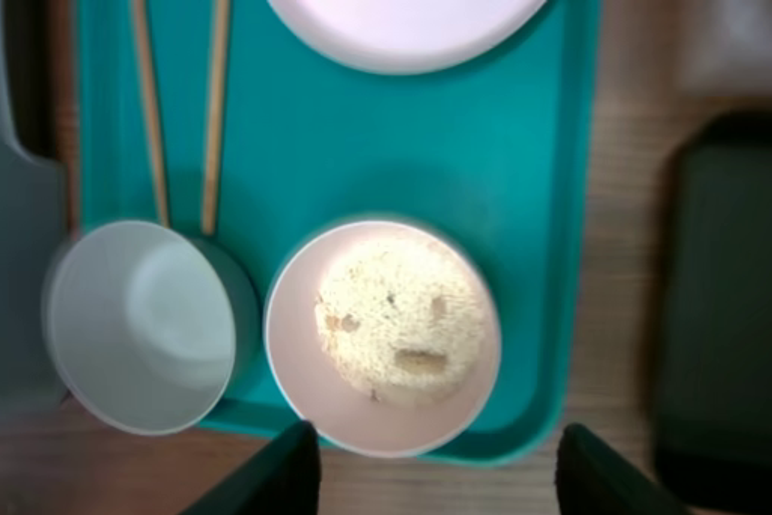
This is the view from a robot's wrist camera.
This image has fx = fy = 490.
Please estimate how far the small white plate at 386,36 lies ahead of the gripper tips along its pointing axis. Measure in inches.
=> 9.0
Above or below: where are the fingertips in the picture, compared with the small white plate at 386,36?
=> below
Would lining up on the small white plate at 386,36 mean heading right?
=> no
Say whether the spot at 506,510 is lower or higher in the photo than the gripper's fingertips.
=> lower
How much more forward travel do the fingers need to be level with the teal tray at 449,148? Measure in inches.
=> 8.3
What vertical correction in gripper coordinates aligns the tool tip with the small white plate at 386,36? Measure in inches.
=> up: 3.0
